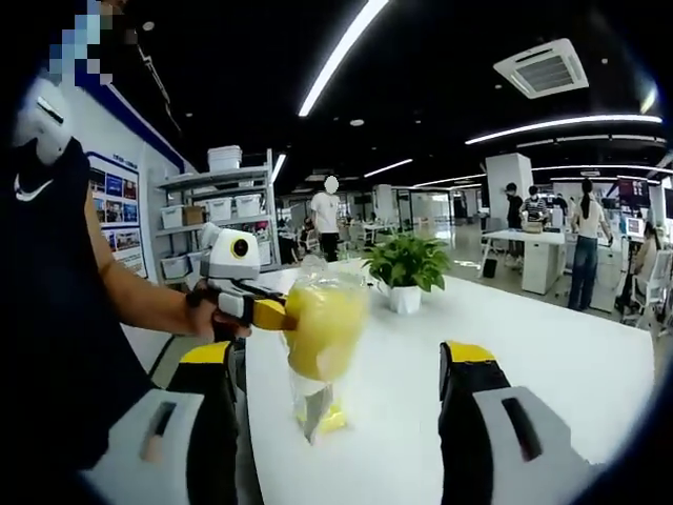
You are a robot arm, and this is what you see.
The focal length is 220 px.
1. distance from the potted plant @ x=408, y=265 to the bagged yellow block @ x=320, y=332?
73.1 centimeters
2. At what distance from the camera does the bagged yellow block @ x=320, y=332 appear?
15.4 centimeters
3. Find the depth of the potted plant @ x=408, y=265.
82.7 centimeters
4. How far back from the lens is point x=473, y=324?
70.9 centimeters
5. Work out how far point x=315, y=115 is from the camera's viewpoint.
302.9 centimeters
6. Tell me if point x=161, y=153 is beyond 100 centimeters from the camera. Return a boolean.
True
